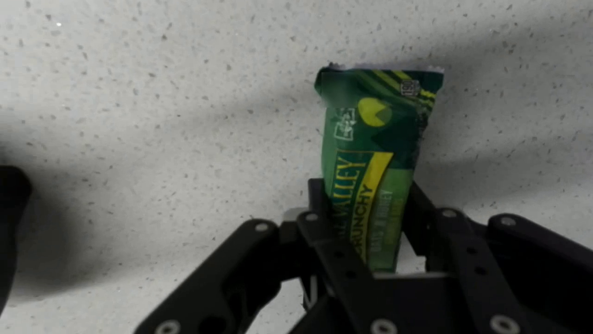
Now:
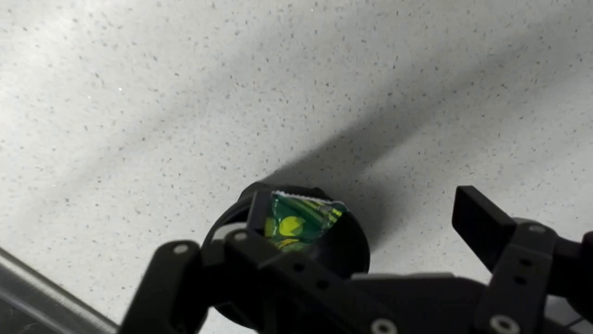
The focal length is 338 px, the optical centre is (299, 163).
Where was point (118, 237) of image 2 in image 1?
out of view
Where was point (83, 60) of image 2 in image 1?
out of view
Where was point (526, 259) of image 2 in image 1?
on the gripper
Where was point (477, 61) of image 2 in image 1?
[289, 81]
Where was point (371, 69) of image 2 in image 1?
[128, 24]
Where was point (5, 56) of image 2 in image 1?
out of view
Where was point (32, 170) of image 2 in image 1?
out of view
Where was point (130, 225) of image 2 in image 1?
out of view
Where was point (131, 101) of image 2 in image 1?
out of view
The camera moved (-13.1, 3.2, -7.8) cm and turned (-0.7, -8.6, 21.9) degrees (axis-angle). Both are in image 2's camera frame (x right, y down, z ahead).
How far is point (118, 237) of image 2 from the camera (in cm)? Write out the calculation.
In image 1: out of view, so can't triangulate
Depth by eye: about 28.7 cm
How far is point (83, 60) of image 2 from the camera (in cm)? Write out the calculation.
In image 1: out of view, so can't triangulate
Depth by eye: about 22.7 cm
